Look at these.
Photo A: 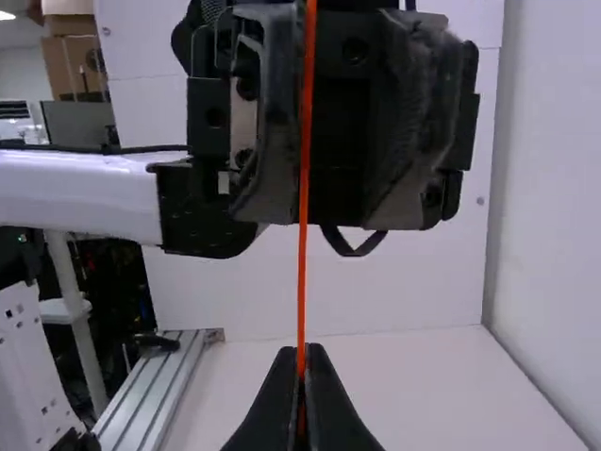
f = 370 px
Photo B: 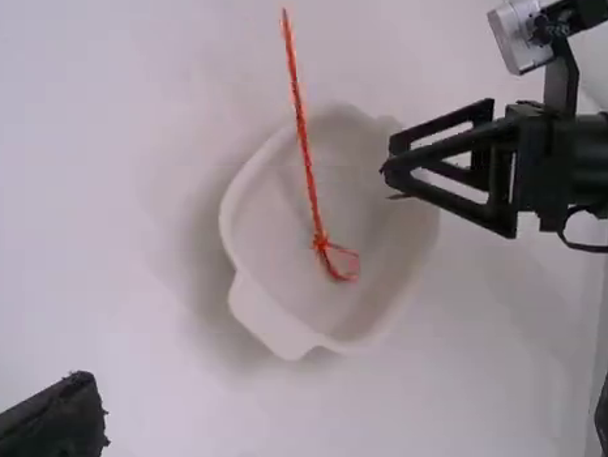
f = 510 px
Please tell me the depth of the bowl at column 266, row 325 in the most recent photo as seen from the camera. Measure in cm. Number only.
29.8

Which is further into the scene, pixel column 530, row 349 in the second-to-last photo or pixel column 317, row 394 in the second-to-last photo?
pixel column 530, row 349 in the second-to-last photo

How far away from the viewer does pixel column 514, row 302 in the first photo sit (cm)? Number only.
77.1

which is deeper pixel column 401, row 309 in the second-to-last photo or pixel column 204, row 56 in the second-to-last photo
pixel column 401, row 309 in the second-to-last photo

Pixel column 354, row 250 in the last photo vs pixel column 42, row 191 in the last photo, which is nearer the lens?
pixel column 42, row 191 in the last photo

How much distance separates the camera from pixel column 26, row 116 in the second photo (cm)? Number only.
32.0

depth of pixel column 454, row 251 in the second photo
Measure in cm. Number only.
47.4

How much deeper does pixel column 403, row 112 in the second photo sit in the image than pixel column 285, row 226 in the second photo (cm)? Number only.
14.2

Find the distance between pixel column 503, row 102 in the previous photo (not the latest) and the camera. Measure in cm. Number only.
74.1

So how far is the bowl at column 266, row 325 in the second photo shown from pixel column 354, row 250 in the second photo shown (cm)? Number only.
13.1

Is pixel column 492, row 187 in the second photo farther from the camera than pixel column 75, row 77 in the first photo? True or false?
False.

